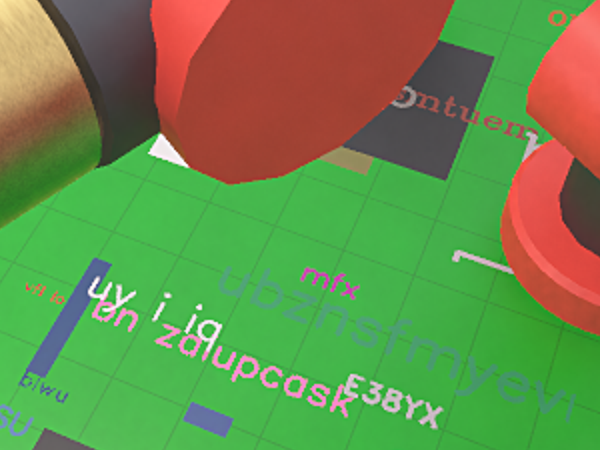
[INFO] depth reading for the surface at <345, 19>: 328 mm
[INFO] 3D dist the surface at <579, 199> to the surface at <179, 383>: 242 mm
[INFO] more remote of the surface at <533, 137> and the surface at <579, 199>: the surface at <533, 137>
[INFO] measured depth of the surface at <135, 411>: 640 mm
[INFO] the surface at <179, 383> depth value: 651 mm
